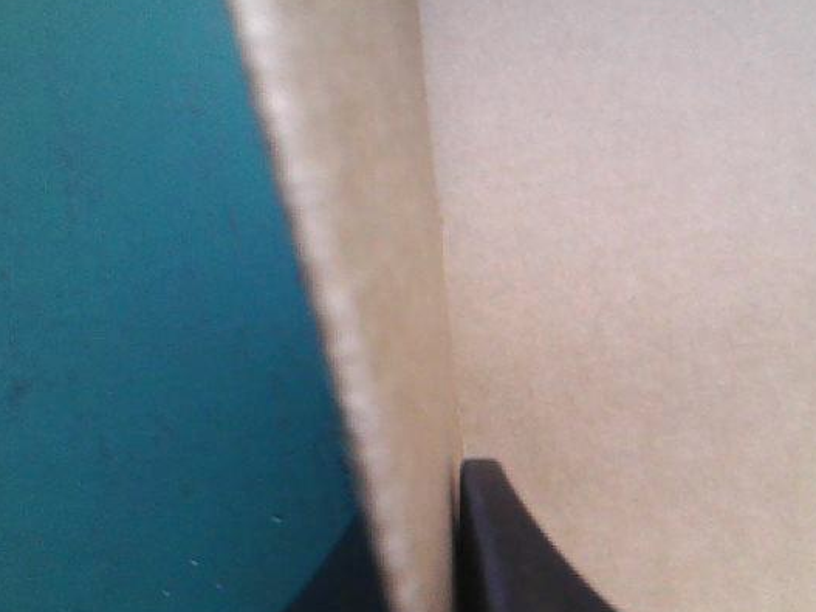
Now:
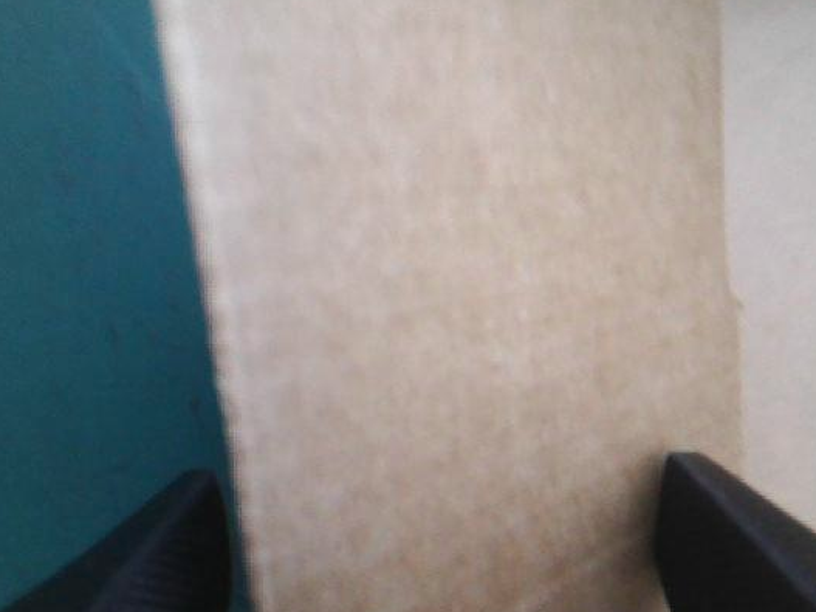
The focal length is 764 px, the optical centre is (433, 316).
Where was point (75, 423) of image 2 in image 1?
[197, 299]
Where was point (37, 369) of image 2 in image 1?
[166, 256]
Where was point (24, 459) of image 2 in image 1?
[158, 330]
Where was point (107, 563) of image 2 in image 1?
on the gripper
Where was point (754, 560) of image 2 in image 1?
on the gripper
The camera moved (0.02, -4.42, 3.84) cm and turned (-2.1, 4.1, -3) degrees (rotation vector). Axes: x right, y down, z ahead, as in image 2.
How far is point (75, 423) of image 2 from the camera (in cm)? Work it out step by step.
In image 1: (197, 299)
Lens distortion: small
Corrected for the turn = (197, 299) rotated by (2.1, -4.1, 3) degrees = (137, 256)
Shift in y = 256 - 423 = -167 px
Pixels from centre = 256 - 316 = -60 px
Depth = (focal length · move down - pixels from centre · move ahead) / shift = (764 · (-4.42) - (-60) · 3.84) / (-167) = (-3376.88 - (-230.4)) / (-167) = -3146.48 / (-167) = 18.8 cm
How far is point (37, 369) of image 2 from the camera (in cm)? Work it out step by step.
In image 1: (166, 256)
Lens distortion: small
Corrected for the turn = (166, 256) rotated by (2.1, -4.1, 3) degrees = (106, 210)
Shift in y = 210 - 369 = -159 px
Pixels from centre = 210 - 316 = -106 px
Depth = (focal length · move down - pixels from centre · move ahead) / shift = (764 · (-4.42) - (-106) · 3.84) / (-159) = (-3376.88 - (-407.04)) / (-159) = -2969.84 / (-159) = 18.7 cm
